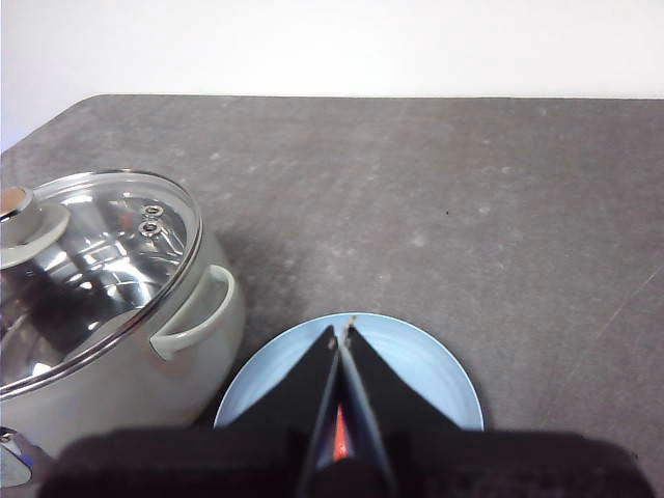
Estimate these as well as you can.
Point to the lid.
(94, 259)

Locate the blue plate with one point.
(425, 364)

